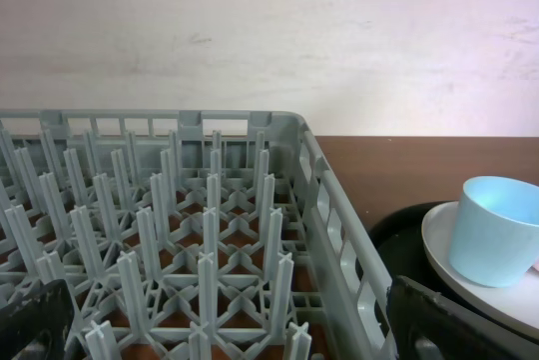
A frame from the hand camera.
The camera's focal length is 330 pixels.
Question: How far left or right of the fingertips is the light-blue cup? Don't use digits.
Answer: Twenty-three centimetres to the right

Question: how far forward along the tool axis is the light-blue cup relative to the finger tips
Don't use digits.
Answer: Fifteen centimetres

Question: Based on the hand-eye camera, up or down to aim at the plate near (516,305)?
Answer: Down

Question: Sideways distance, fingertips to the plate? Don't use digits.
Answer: Twenty-six centimetres to the right

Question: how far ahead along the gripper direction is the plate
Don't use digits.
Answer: Fourteen centimetres

